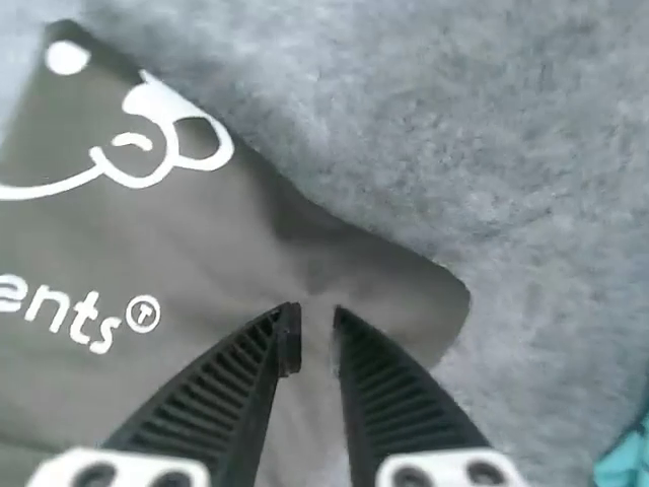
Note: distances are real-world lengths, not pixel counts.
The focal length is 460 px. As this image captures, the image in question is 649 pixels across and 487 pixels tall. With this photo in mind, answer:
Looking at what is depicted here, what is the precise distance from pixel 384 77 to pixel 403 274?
65mm

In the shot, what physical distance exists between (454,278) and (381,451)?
9.6 cm

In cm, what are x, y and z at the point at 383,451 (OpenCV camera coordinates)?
(0.9, 3.7, 8.1)

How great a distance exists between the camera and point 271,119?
0.154 m

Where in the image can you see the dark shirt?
(153, 305)

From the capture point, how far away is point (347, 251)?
15.5 centimetres

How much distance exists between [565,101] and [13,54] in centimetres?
18.1

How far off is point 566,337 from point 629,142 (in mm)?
74

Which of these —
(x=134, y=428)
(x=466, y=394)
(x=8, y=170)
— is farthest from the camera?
(x=466, y=394)

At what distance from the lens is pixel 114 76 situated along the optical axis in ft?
0.454

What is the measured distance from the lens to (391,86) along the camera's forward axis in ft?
0.490

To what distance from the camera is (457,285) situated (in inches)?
6.54

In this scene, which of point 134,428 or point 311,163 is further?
point 311,163

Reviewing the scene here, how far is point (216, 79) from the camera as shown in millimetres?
150

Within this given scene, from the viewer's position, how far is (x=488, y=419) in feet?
0.629

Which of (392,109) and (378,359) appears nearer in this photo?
(378,359)

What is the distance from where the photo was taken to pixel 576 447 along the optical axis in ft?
0.639

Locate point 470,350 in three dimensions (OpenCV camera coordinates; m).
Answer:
(0.053, 0.042, 0.181)
